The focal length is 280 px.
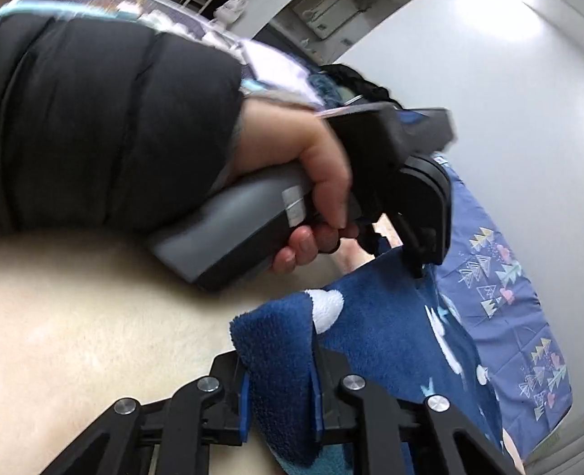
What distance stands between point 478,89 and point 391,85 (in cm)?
55.2

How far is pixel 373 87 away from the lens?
131.6 centimetres

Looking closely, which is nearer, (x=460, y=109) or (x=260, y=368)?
(x=260, y=368)

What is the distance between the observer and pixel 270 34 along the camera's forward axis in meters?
2.565

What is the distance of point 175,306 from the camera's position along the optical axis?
135 millimetres

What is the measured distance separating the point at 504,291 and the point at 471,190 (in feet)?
1.694

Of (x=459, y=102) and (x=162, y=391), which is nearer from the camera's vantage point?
(x=162, y=391)

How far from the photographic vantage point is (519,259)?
3.232 feet

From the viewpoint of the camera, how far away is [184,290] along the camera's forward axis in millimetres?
145

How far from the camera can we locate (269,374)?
8.7cm

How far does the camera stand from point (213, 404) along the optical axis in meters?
0.070

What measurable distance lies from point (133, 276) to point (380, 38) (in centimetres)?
214.4

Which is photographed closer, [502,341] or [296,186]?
[296,186]

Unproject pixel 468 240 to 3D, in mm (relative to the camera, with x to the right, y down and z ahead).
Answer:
(757, -2, 1025)

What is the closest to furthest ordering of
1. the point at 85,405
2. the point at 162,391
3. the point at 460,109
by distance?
the point at 85,405, the point at 162,391, the point at 460,109

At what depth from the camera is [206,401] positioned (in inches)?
2.69

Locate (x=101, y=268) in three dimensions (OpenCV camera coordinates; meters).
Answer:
(-0.096, 0.014, 0.117)

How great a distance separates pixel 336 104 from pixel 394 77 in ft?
2.252

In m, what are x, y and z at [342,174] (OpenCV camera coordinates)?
(0.026, -0.032, 0.140)

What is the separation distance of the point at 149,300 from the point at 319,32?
166.86 inches

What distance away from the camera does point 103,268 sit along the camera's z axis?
4.64 inches

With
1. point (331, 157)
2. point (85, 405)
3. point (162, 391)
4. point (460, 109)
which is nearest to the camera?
point (85, 405)

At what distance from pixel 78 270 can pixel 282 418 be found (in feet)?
0.380
